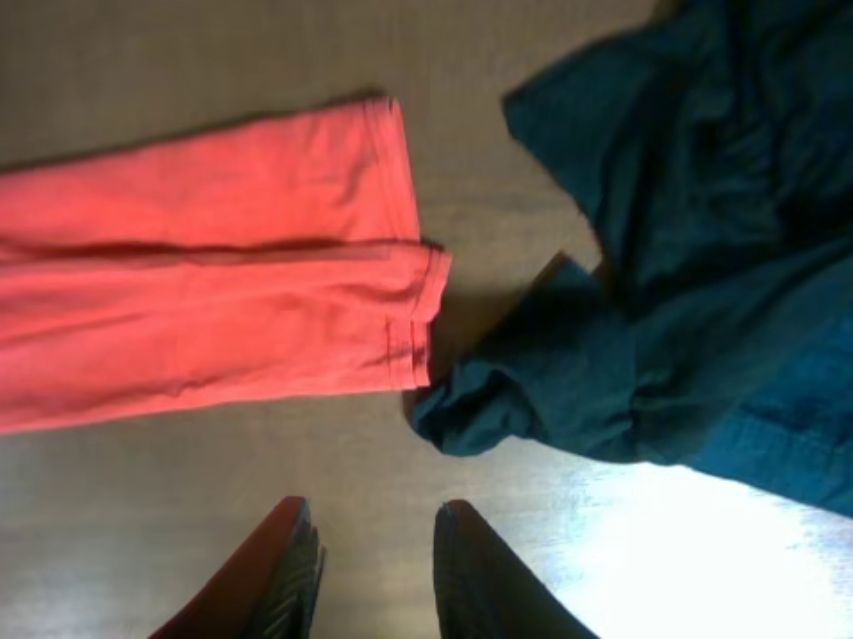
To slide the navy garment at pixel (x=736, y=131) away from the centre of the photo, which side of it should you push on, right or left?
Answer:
Left
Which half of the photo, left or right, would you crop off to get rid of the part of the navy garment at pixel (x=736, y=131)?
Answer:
Right
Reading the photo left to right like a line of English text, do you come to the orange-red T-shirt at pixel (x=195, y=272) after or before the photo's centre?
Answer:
Before
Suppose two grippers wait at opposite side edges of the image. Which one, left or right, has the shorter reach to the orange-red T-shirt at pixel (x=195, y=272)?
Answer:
Left
